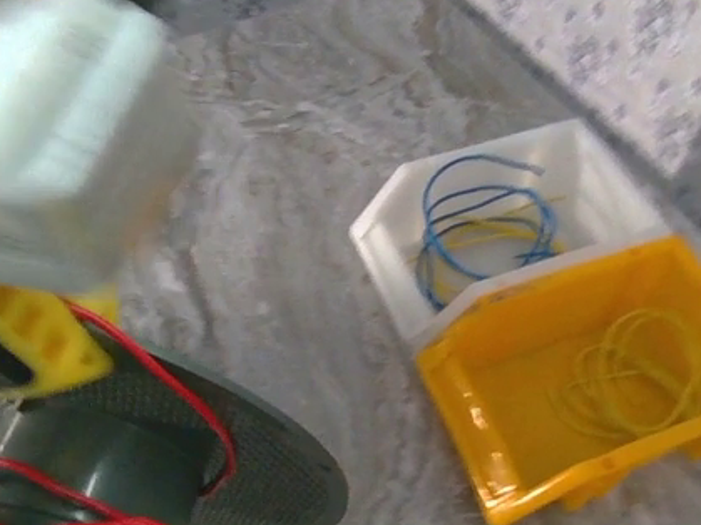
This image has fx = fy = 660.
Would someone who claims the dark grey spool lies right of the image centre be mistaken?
yes
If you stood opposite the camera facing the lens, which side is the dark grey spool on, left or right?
right
